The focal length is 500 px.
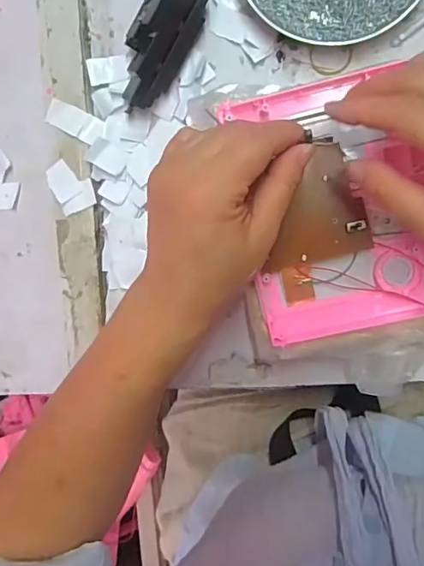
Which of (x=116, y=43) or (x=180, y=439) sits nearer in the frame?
(x=116, y=43)

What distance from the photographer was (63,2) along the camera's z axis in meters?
0.358

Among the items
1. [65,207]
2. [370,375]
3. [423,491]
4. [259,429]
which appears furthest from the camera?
[259,429]

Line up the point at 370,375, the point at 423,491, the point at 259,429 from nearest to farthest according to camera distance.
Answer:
the point at 423,491 → the point at 370,375 → the point at 259,429

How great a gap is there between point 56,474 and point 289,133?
0.242 metres

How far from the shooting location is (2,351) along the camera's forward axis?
16.25 inches

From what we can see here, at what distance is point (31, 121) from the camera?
1.231ft

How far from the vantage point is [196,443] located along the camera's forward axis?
0.471 metres

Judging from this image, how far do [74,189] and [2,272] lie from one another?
0.294 feet

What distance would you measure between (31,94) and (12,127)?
2.9 cm

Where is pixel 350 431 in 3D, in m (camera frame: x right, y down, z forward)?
(0.096, 0.099, 0.352)

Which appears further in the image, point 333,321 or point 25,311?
point 25,311

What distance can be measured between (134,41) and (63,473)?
0.286m

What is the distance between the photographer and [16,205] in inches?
15.32

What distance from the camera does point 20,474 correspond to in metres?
0.330

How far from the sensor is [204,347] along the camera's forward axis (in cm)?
39.1

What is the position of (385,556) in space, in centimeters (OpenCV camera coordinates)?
(8.7, 13.3, 26.3)

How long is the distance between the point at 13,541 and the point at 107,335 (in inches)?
5.16

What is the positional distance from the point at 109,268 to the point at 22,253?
6.9 centimetres

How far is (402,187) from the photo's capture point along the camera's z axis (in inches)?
9.51

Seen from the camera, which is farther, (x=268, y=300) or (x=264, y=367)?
(x=264, y=367)

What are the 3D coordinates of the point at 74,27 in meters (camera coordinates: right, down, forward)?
(-0.104, -0.193, 0.360)

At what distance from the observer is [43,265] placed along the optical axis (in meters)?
0.394
